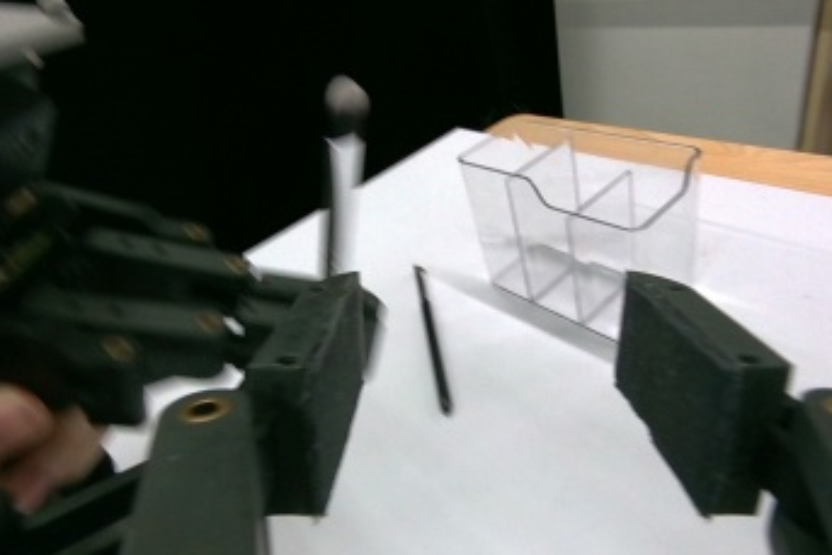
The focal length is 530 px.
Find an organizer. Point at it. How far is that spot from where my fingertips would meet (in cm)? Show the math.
Where the fingertips would meet: at (487, 309), depth ~ 11.2 cm
Organizer: at (580, 192), depth ~ 33.4 cm
Forward = object depth - fingertip depth = 33.4 - 11.2 = 22.2 cm
Right of the fingertips ~ 7.7 cm
Down from the fingertips ~ -6.1 cm
Distance = sqrt(forward**2 + right**2 + down**2) = sqrt(22.2**2 + 7.7**2 + (-6.1)**2) = 24.3 cm
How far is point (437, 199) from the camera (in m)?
0.514
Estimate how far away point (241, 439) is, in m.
0.064
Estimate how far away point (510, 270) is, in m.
0.353
